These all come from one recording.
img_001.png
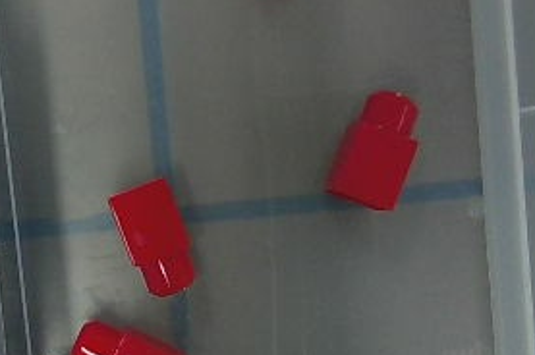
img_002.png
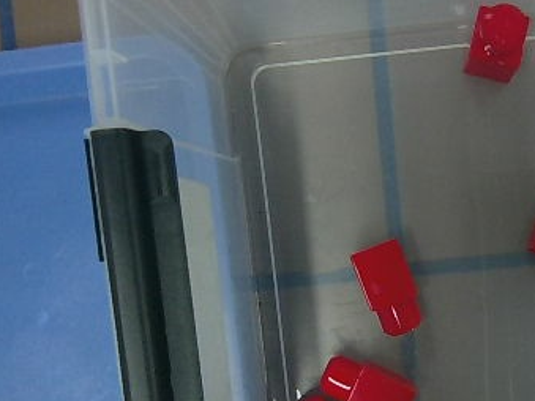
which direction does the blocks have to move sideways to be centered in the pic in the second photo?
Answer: left
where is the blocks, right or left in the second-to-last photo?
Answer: left
